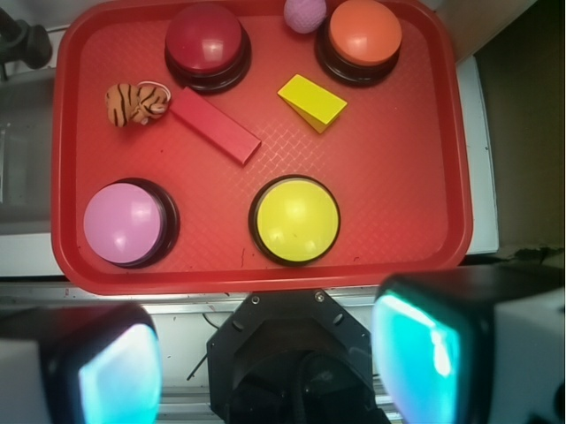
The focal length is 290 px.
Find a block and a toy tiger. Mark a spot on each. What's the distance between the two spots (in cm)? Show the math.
Block: at (214, 125), depth ≈ 27.2 cm
Toy tiger: at (135, 102), depth ≈ 25.6 cm
Difference across the image ≈ 7.1 cm
Depth difference = 27.2 − 25.6 = 1.6 cm
Total distance = √(difference across the image² + depth difference²) = √(7.1² + 1.6²) = 7.3 cm
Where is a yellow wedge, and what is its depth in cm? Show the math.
Position in the image: (312, 102)
Opposite edges: (298, 114), (322, 88)
Span in the image = √((322 − 298)² + (114 − 88)²) = 35 px
Physical span ≈ 3.4 cm
Depth = focal length × physical span / span in the image = 290 × 3.4 / 35 = 28.2 cm
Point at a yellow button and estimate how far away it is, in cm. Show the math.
Position in the image: (294, 220)
Opposite edges: (255, 240), (334, 200)
Span in the image = √((334 − 255)² + (240 − 200)²) = 89 px
Physical span ≈ 7.9 cm
Depth = focal length × physical span / span in the image = 290 × 7.9 / 89 = 25.7 cm
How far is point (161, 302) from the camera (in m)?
0.281
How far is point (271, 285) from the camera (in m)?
0.271
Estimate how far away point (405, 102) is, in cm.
29.8
